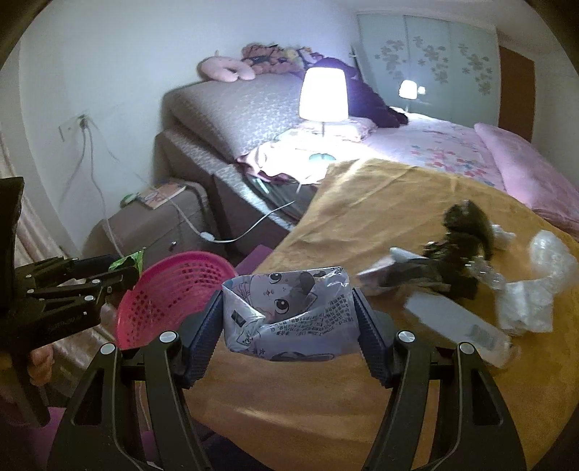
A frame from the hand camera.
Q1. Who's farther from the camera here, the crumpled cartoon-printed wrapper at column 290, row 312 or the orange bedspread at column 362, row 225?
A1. orange bedspread

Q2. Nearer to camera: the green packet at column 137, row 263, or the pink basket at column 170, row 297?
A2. green packet

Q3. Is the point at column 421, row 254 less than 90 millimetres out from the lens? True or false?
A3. false

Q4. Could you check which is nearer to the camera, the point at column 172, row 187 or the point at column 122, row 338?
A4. point at column 122, row 338

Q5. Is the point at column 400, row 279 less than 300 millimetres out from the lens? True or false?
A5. true

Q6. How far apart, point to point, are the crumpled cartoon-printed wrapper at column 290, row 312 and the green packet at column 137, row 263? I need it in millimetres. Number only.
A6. 154

